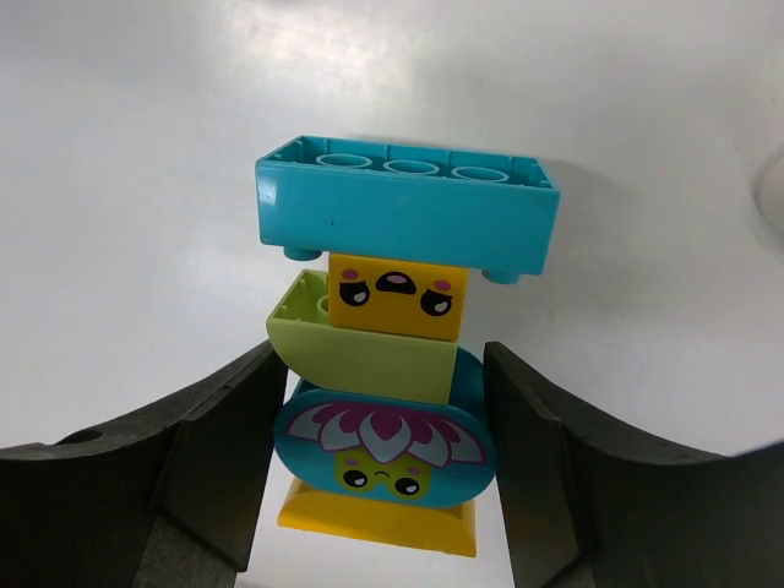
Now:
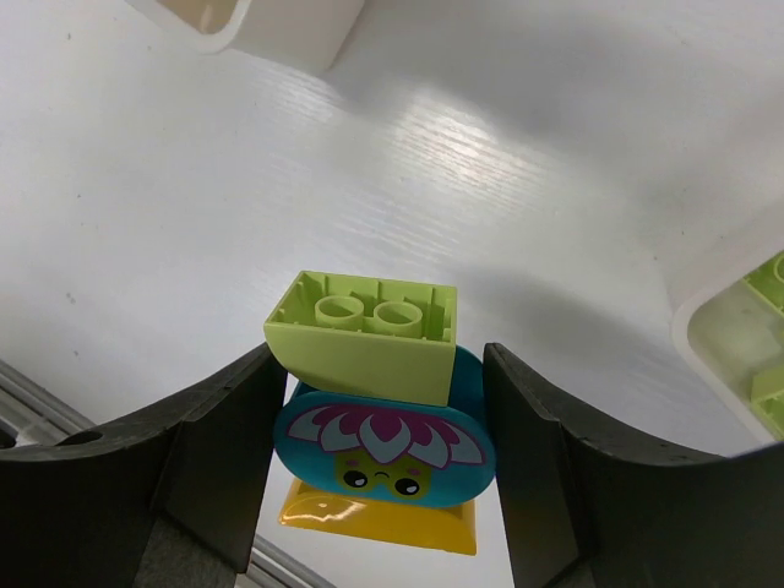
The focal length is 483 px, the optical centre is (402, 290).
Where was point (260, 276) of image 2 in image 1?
[156, 281]
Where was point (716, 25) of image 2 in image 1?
out of view
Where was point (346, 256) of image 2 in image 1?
hidden
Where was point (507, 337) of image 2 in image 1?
[540, 294]
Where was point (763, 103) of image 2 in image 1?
out of view
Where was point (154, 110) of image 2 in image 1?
out of view
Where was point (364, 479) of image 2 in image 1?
moved
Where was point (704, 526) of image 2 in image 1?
on the gripper
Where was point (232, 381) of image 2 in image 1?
on the gripper
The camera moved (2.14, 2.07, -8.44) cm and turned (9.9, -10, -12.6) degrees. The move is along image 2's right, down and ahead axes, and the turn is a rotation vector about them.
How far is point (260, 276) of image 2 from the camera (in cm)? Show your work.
Same point in image 1: (156, 281)
Lens distortion: small
With the camera's turn undone = (156, 281) rotated by (-9.9, 10, 12.6) degrees = (252, 321)
Disparity in y = 321 − 276 = 45 px
Pixels from centre = 321 − 290 = 31 px
Depth = (focal length × move down − pixels from centre × move ahead) ÷ disparity = (483 × 2.07 − 31 × (-8.44)) ÷ 45 = (999.81 − (-261.64)) ÷ 45 = 1261.45 ÷ 45 = 28.0 cm
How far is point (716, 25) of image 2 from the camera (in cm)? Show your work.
Same point in image 1: out of view, so can't triangulate
Estimated depth ≈ 19.4 cm
